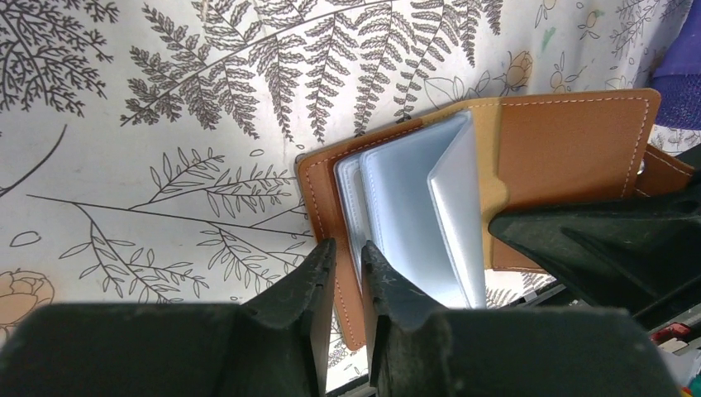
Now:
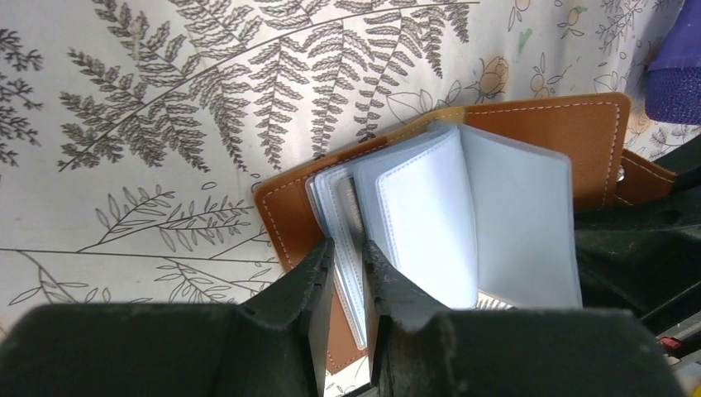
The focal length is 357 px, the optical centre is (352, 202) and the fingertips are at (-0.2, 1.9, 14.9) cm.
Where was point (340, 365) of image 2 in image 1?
[359, 343]
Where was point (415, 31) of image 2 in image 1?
[454, 19]
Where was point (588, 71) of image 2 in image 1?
[600, 73]
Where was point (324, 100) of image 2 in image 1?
[369, 78]
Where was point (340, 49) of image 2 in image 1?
[388, 29]
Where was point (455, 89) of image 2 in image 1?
[484, 79]
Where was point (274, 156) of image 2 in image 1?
[318, 129]
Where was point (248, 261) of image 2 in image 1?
[285, 233]
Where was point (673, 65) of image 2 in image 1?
[677, 72]
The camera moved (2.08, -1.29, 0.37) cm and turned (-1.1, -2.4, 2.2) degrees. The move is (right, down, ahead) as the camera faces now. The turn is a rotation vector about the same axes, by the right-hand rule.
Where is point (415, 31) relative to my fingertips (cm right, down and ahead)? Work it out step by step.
In image 1: (454, 19)
Lens distortion: small
With the camera's turn undone = (454, 19) rotated by (1.1, 2.4, -2.2) degrees = (464, 4)
Parallax in x = 464 - 415 = 49 px
Pixels from centre = 464 - 352 = 112 px
Depth = (focal length * move right - pixels from centre * move ahead) / parallax = (357 * 2.08 - 112 * 0.37) / 49 = (742.56 - 41.44) / 49 = 701.12 / 49 = 14.3 cm
Right of the camera = (x - centre x) * depth / focal length = (415 - 352) * 14.3 / 357 = 2.5 cm
Down from the camera = (y - centre y) * depth / focal length = (31 - 202) * 14.3 / 357 = -6.8 cm
From the fingertips = (right, down, depth) - fingertips = (2.5, -6.8, 14.3) - (-0.2, 1.9, 14.9) = (2.7, -8.7, -0.6) cm
Would the fingertips close on that exact spot? no
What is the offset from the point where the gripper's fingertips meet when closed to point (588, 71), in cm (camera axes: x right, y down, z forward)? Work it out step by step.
In image 1: (600, 73)
Lens distortion: small
With the camera's turn undone = (600, 73) rotated by (1.1, 2.4, -2.2) degrees = (619, 51)
Parallax in x = 619 - 588 = 31 px
Pixels from centre = 619 - 352 = 267 px
Depth = (focal length * move right - pixels from centre * move ahead) / parallax = (357 * 2.08 - 267 * 0.37) / 31 = (742.56 - 98.79) / 31 = 643.77 / 31 = 20.8 cm
Right of the camera ~ 14.0 cm
Down from the camera ~ -7.7 cm
From the fingertips = (right, down, depth) - fingertips = (14.0, -7.7, 20.8) - (-0.2, 1.9, 14.9) = (14.2, -9.6, 5.9) cm
Would the fingertips close on that exact spot? no
